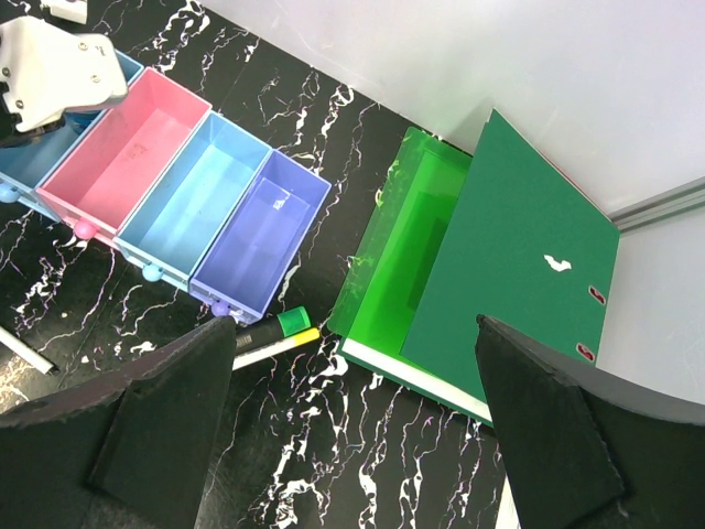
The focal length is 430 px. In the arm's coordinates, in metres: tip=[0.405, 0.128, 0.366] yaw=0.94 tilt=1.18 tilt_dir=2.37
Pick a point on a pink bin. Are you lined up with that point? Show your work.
Pink bin: pixel (101, 182)
Going straight down, the gripper lands at: (249, 372)
Gap right in the picture ≈ -0.170 m
Gap up in the picture ≈ 0.195 m
Picture right, in the arm's axes = (cos(yaw), sin(yaw)) = (cos(0.94), sin(0.94)) = (0.590, 0.808)
Picture up, in the arm's axes = (-sin(yaw), cos(yaw)) = (-0.808, 0.590)
Move = gap right * picture right + gap up * picture up = -0.170 * (0.590, 0.808) + 0.195 * (-0.808, 0.590) = (-0.258, -0.022) m
New position = tip + move = (0.405, 0.128) + (-0.258, -0.022) = (0.147, 0.106) m
Distance to move = sqrt((-0.258)^2 + (-0.022)^2) = 0.259 m
Lined up (within 0.02 m)? 0.259 >= 0.02, so no
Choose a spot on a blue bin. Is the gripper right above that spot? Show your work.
Blue bin: pixel (167, 236)
Going straight down, the gripper lands at: (249, 372)
Gap right in the picture ≈ -0.098 m
Gap up in the picture ≈ 0.143 m
Picture right, in the arm's axes = (cos(yaw), sin(yaw)) = (cos(0.94), sin(0.94)) = (0.590, 0.808)
Picture up, in the arm's axes = (-sin(yaw), cos(yaw)) = (-0.808, 0.590)
Move = gap right * picture right + gap up * picture up = -0.098 * (0.590, 0.808) + 0.143 * (-0.808, 0.590) = (-0.173, 0.005) m
New position = tip + move = (0.405, 0.128) + (-0.173, 0.005) = (0.232, 0.133) m
Distance to move = sqrt((-0.173)^2 + 0.005^2) = 0.173 m
Lined up (within 0.02 m)? 0.173 >= 0.02, so no
